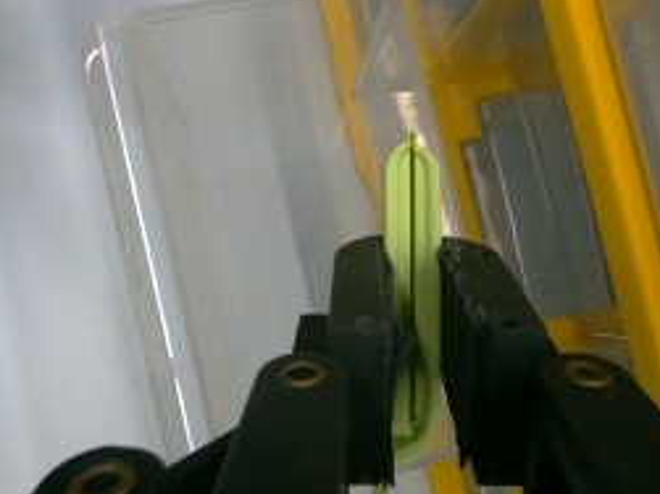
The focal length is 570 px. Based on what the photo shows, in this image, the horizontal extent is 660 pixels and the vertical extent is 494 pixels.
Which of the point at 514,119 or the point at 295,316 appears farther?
the point at 295,316

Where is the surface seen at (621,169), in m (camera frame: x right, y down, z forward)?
(0.067, -0.018, 0.128)

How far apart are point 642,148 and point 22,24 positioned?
12.93 inches

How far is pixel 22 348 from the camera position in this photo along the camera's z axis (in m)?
0.306

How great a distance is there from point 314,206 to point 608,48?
0.220 meters

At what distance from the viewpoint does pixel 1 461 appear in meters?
0.298

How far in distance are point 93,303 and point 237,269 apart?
0.078m

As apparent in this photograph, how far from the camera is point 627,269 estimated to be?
0.425 ft

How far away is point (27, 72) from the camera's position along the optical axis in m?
0.323

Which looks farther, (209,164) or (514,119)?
(209,164)

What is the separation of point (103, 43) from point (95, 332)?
0.688 ft

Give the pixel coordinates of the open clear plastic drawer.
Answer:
(232, 201)

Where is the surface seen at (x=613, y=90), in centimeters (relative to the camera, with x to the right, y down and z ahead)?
(6.7, -3.7, 13.0)

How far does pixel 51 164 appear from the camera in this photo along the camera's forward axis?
1.047ft

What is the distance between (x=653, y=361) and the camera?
127mm

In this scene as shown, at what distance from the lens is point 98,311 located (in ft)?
1.027

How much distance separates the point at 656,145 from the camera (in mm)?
130
